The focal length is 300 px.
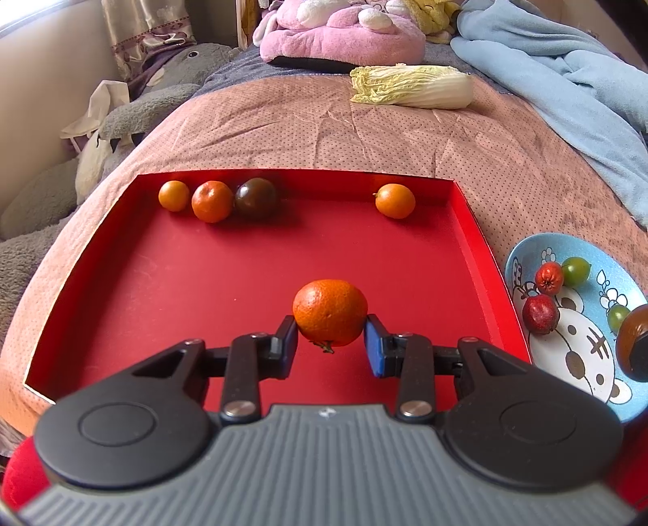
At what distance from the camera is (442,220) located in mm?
279

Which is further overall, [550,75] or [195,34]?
[195,34]

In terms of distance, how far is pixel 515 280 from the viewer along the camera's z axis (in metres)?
0.226

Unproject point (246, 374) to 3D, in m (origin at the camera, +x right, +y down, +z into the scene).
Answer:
(-0.023, 0.035, 0.077)

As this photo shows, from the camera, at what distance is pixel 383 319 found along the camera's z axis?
0.208 meters

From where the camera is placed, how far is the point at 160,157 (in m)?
0.338

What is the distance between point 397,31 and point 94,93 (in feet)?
3.375

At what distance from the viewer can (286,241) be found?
253 millimetres

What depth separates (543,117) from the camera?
1.508ft

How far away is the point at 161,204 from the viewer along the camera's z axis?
0.262 m

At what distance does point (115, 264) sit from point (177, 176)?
0.108 m

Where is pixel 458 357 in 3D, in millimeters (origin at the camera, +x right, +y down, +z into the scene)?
(43, 36, 89)

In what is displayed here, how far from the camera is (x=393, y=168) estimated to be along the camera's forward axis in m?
0.334

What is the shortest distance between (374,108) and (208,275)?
345 millimetres

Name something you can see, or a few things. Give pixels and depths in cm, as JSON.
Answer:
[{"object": "red tray", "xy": [162, 291], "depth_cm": 21.2}, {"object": "dark tomato", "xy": [256, 198], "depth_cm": 25.2}, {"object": "small orange fruit", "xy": [174, 196], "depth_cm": 26.0}, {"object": "mandarin", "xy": [330, 312], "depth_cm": 13.7}]

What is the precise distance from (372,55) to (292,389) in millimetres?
555

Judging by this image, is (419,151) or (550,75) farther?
(550,75)

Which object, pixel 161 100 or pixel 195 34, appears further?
pixel 195 34
